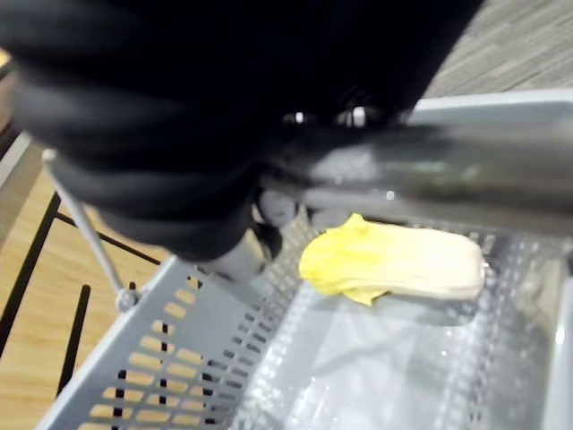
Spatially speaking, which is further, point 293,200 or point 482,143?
point 293,200

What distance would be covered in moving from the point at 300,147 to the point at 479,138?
0.140 ft

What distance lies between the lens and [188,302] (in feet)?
0.855

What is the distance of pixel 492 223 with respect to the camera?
0.213ft

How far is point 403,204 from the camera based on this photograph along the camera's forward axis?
67 millimetres

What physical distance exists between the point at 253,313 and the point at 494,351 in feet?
0.765

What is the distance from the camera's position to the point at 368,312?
310 mm

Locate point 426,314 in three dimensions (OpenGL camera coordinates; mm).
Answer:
(152, -92, -280)

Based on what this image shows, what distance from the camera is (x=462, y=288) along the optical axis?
0.780 ft

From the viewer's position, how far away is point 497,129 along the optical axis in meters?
0.061

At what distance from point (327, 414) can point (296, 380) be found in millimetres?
46

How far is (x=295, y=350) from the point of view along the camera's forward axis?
1.076 feet

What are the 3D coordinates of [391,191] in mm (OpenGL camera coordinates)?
(28, 8, -67)

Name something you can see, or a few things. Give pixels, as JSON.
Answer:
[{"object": "basket handle", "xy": [90, 235]}]

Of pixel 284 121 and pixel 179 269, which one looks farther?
pixel 179 269

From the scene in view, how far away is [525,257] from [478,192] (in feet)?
0.624

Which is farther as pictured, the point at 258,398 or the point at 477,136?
the point at 258,398

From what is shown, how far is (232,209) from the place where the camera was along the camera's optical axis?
0.232 feet
